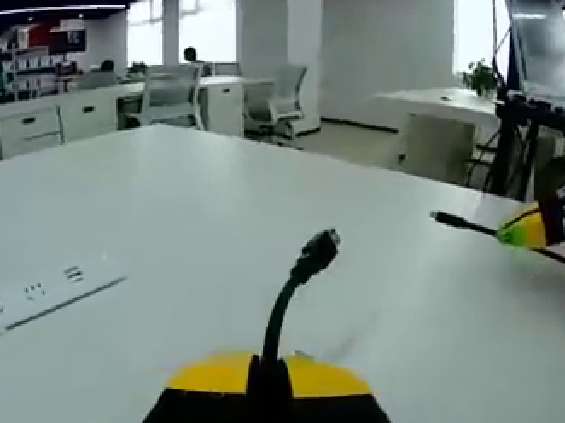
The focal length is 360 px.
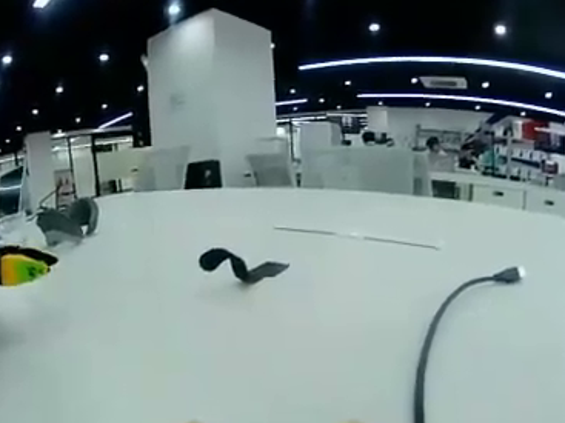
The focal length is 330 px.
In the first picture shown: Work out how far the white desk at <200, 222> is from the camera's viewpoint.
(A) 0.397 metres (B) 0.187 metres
(A)

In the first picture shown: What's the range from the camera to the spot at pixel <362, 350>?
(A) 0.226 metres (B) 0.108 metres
(A)

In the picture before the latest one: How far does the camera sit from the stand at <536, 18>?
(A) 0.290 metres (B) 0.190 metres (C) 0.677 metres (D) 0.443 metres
(D)

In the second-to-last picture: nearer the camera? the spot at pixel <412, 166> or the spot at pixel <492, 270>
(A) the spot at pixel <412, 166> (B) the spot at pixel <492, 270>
(B)

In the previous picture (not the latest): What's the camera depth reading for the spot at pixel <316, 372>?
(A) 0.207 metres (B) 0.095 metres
(B)

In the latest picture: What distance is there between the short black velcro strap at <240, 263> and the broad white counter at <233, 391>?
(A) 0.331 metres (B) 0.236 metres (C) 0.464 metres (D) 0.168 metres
(D)

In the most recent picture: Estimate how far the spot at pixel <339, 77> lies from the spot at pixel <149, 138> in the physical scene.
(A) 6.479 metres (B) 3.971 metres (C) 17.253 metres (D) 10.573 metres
(B)

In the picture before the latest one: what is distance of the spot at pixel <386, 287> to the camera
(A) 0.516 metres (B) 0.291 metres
(B)

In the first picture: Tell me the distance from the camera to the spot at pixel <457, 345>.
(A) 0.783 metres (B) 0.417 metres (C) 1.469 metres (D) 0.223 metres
(D)

